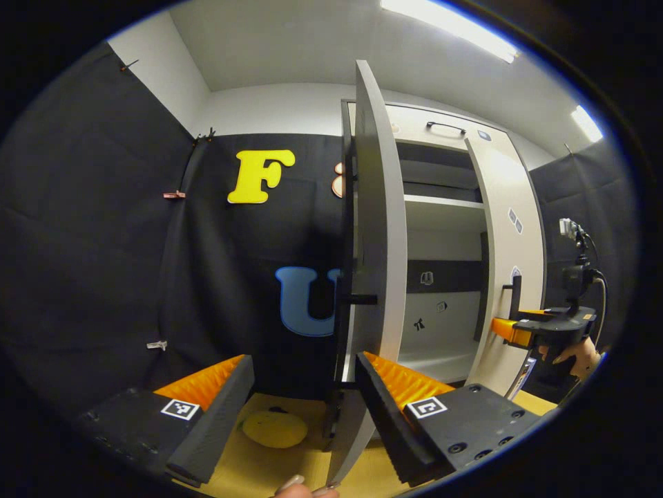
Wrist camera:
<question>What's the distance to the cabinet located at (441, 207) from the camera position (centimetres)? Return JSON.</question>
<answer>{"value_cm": 50.9}</answer>
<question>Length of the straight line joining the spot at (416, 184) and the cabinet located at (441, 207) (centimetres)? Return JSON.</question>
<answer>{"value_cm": 29.5}</answer>
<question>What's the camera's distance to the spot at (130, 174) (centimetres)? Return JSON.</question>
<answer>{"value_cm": 51.5}</answer>
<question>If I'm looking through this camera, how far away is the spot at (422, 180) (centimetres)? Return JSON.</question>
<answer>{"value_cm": 71.5}</answer>
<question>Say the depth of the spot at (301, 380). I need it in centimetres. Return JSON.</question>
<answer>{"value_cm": 86.2}</answer>
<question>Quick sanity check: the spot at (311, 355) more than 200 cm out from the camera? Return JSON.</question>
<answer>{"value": false}</answer>
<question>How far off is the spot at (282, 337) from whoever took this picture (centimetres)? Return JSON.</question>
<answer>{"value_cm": 88.9}</answer>
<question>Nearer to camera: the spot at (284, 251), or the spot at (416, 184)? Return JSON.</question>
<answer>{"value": "spot at (416, 184)"}</answer>
